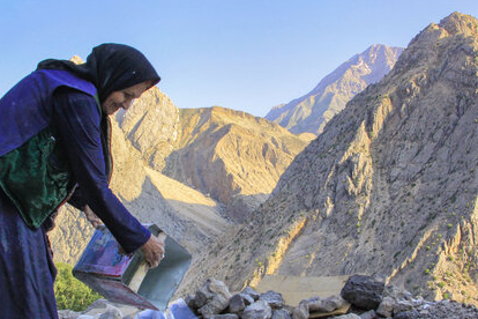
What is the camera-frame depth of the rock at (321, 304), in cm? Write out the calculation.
Edges: (299, 304), (345, 300)
Real size parallel to the image plane ≈ 30.2 cm
Apparent size = √((345 − 299)² + (304 − 300)²) = 46 px
Focal length ≈ 480 px
Distance = focal length × real size / apparent size = 480 × 30.2 / 46 = 315.1 cm
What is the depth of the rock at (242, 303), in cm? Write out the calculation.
Edges: (228, 302), (254, 302)
Real size parallel to the image plane ≈ 17.7 cm
Apparent size = 254 − 228 = 26 px
Distance = focal length × real size / apparent size = 480 × 17.7 / 26 = 326.8 cm
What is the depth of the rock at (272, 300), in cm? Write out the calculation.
Edges: (260, 293), (283, 306)
Real size parallel to the image plane ≈ 19.2 cm
Apparent size = √((283 − 260)² + (306 − 293)²) = 26 px
Distance = focal length × real size / apparent size = 480 × 19.2 / 26 = 354.5 cm
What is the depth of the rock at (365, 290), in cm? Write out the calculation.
Edges: (340, 292), (384, 292)
Real size parallel to the image plane ≈ 29.1 cm
Apparent size = 384 − 340 = 44 px
Distance = focal length × real size / apparent size = 480 × 29.1 / 44 = 317.5 cm
